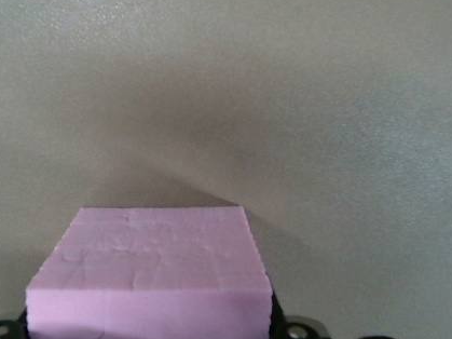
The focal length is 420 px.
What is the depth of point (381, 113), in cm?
15.8
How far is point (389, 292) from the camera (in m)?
0.173
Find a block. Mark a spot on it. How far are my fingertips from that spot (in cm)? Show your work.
Where the fingertips would meet: pixel (159, 304), depth ≈ 16.4 cm
Block: pixel (150, 298), depth ≈ 11.0 cm
Ahead = object depth - fingertip depth = 11.0 - 16.4 = -5.4 cm
Right of the fingertips ≈ 0.1 cm
Down from the fingertips ≈ -2.2 cm
Distance = √(ahead² + right² + down²) = √((-5.4)² + 0.1² + (-2.2)²) = 5.8 cm
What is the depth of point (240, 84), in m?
0.155
